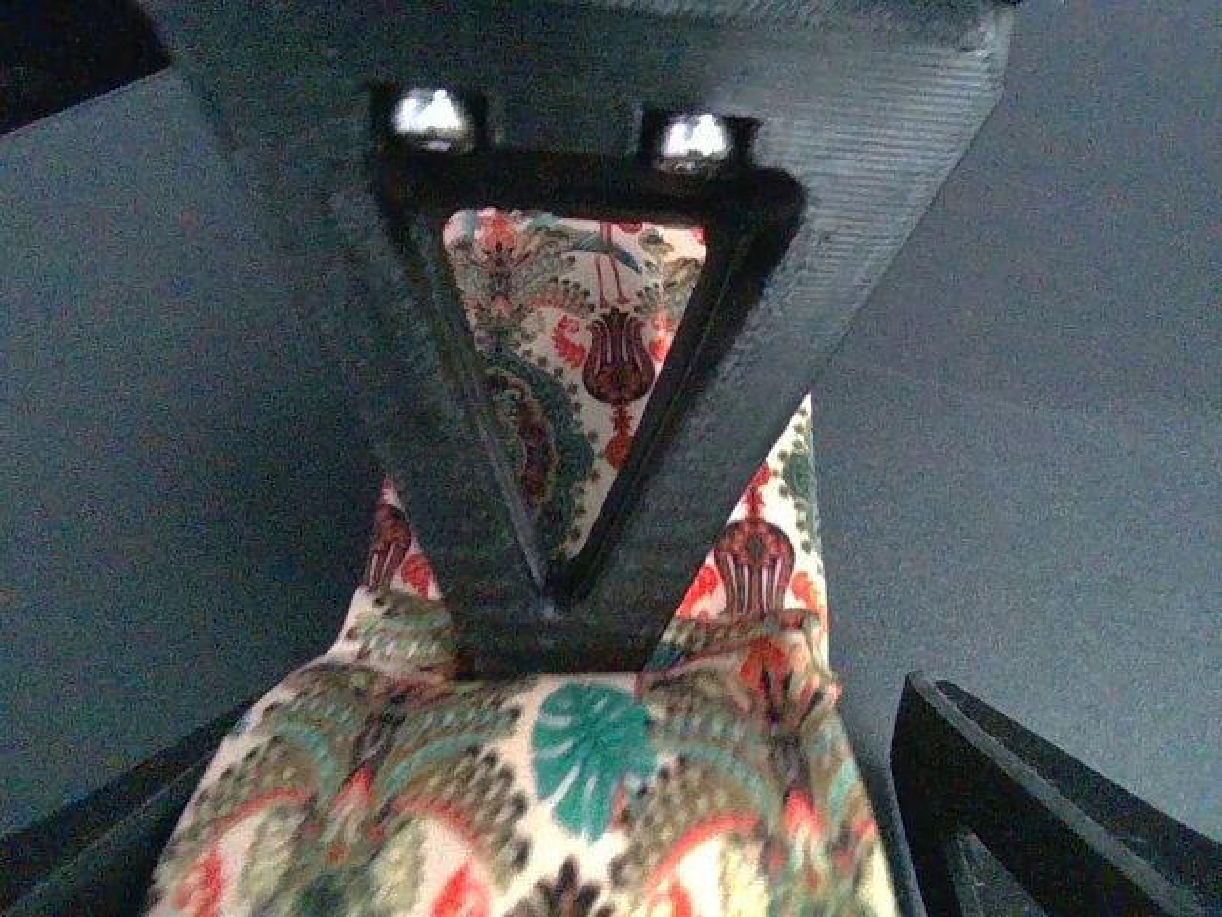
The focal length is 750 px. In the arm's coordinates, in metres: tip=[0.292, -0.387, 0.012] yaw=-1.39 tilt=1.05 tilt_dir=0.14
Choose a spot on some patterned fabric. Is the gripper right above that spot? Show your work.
Patterned fabric: pixel (684, 788)
Where the gripper would land: (617, 723)
Offset right in the picture ≈ 0.004 m
Offset up in the picture ≈ -0.014 m
Picture right, in the arm's axes = (cos(yaw), sin(yaw)) = (cos(-1.39), sin(-1.39)) = (0.180, -0.984)
Picture up, in the arm's axes = (-sin(yaw), cos(yaw)) = (0.984, 0.180)
Move = offset right * picture right + offset up * picture up = 0.004 * (0.180, -0.984) + (-0.014) * (0.984, 0.180) = (-0.013, -0.006) m
Target = tip + move = (0.292, -0.387) + (-0.013, -0.006) = (0.279, -0.393) m
Distance to move = sqrt((-0.013)^2 + (-0.006)^2) = 0.014 m
Lined up (within 0.02 m)? 0.014 < 0.02, so yes
